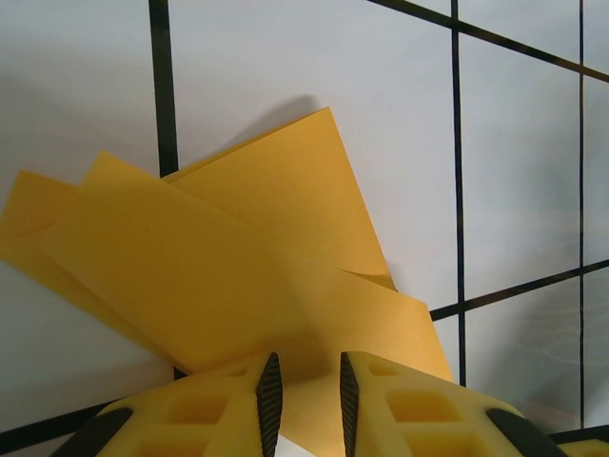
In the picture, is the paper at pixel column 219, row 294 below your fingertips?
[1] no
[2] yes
[1] no
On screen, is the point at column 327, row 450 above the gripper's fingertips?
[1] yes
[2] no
[2] no
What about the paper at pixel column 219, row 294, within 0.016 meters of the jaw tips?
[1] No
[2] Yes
[1] No
